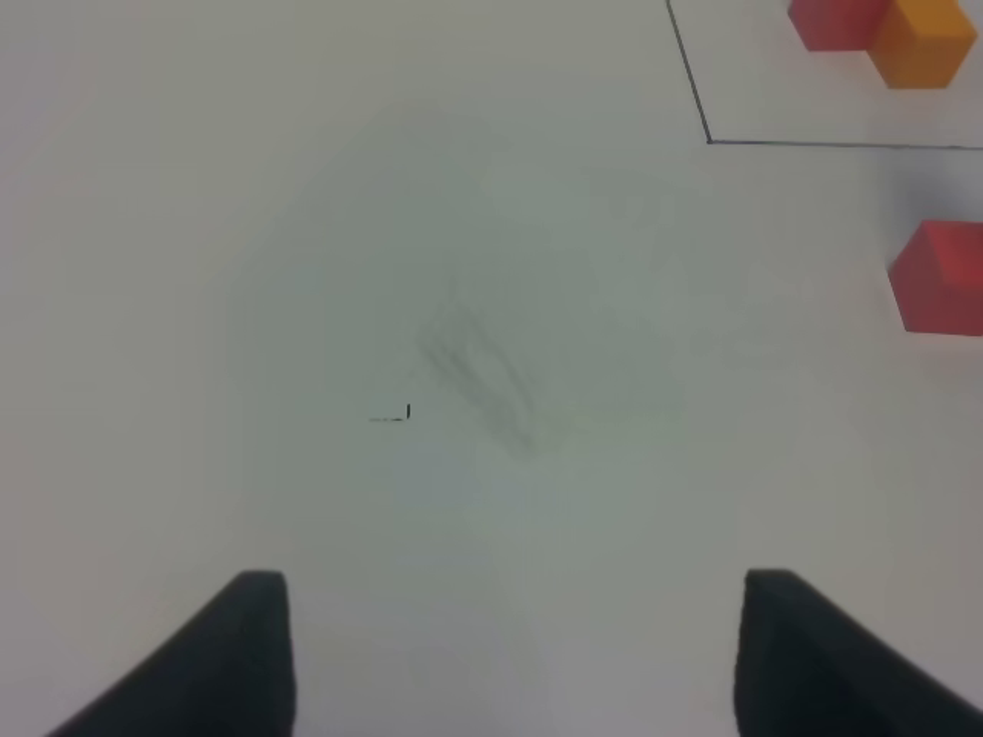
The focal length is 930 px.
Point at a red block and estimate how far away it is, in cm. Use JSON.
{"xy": [937, 275], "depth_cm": 46.4}
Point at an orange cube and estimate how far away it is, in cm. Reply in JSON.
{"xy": [923, 42], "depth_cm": 57.4}
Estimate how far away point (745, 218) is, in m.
0.520
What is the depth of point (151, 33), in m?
0.568
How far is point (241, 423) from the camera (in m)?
0.416
